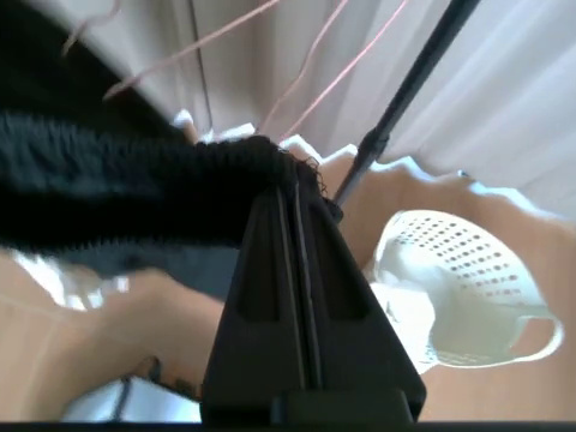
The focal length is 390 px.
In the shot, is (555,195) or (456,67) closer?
(456,67)

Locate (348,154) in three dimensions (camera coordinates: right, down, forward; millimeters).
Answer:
(219, -225, 1443)

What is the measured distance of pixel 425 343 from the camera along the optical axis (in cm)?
95.1

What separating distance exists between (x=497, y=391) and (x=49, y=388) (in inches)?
54.68

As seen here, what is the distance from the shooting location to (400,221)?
1076 millimetres

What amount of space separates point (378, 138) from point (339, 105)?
66.3 cm

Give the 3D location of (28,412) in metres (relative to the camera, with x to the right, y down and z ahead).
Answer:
(-0.777, 0.588, 1.096)

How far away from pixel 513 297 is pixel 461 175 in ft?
1.572

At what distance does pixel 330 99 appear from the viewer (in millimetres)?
1134

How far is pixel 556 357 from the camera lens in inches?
51.93

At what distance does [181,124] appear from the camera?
1.393 metres

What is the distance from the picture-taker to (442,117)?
111.2 centimetres

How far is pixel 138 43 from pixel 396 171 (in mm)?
965

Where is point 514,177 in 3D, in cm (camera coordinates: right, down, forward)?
(72.9, -12.6, 130.9)

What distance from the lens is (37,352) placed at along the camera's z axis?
3.783ft

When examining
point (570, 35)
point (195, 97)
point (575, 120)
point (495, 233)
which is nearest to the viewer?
point (570, 35)

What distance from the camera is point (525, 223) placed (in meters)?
1.457

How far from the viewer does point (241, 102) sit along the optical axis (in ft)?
4.113

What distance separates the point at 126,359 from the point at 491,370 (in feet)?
3.797

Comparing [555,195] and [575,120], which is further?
[555,195]

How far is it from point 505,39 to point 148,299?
117.7 cm

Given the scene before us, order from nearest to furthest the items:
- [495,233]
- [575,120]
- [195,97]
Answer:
[575,120] → [195,97] → [495,233]
